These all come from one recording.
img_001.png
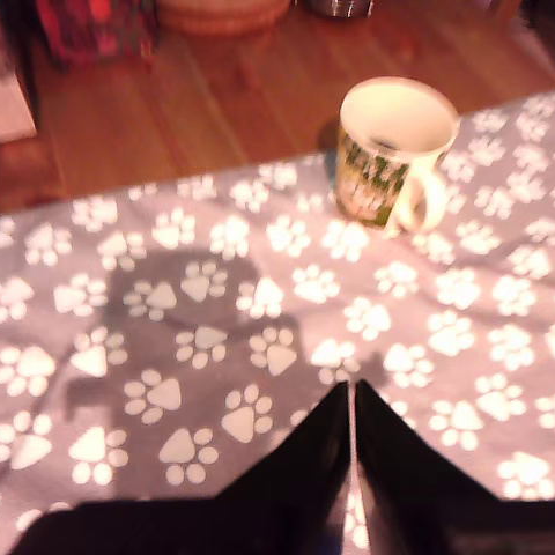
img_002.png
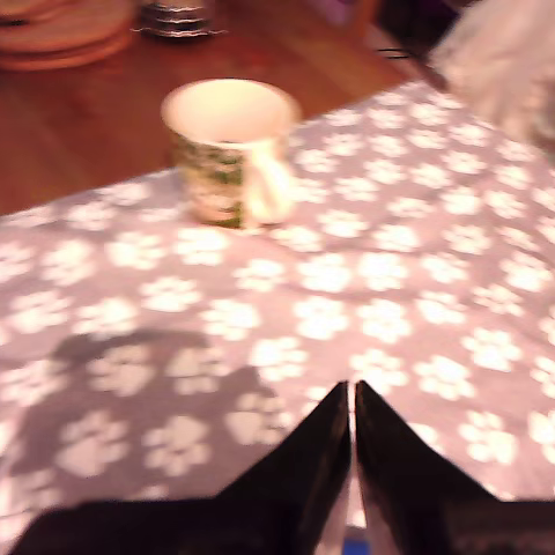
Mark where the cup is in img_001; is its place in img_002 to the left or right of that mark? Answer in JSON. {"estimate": "left"}
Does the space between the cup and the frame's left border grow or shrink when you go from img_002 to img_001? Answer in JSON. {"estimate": "grow"}
